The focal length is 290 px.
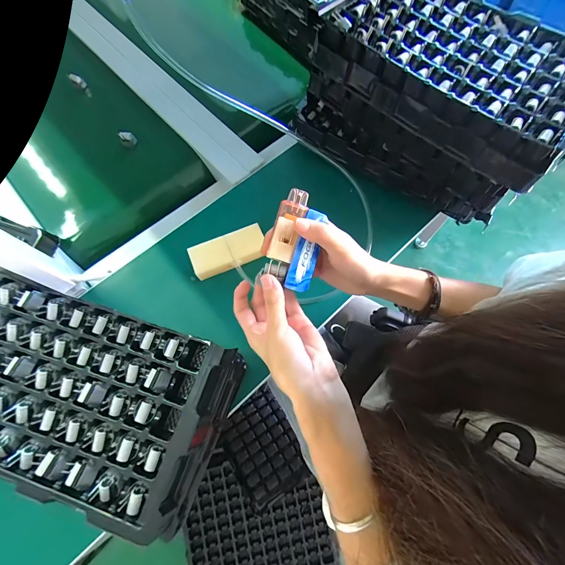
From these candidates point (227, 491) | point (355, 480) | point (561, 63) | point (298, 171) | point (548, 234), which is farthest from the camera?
point (548, 234)

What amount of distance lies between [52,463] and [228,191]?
17.79 inches

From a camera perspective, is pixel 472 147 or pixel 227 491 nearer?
pixel 472 147

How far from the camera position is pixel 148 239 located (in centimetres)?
54.6

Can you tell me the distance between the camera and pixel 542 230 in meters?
1.274

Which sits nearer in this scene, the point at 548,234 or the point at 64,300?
the point at 64,300

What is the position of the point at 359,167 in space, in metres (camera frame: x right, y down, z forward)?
(0.140, -0.206, 0.508)

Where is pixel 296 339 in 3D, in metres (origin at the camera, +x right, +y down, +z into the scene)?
(0.014, 0.053, 0.264)

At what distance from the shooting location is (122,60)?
2.234 ft

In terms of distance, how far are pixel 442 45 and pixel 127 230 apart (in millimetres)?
615

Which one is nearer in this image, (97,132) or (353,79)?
(353,79)

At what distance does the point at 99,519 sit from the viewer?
30.0cm

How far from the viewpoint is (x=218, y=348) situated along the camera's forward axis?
0.337 meters

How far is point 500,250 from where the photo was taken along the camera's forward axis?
1241 millimetres

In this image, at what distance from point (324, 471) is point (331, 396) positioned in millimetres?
69

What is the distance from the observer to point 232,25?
835 mm

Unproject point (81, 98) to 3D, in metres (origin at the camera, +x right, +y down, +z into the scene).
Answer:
(-0.415, -0.383, 0.635)

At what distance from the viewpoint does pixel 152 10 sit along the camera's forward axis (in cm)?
102.6

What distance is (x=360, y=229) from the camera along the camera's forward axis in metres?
0.527

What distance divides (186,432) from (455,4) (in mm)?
651

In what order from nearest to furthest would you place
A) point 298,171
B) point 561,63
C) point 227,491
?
point 561,63, point 298,171, point 227,491

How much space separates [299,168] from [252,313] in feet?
1.156

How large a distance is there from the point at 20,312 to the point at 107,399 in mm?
162
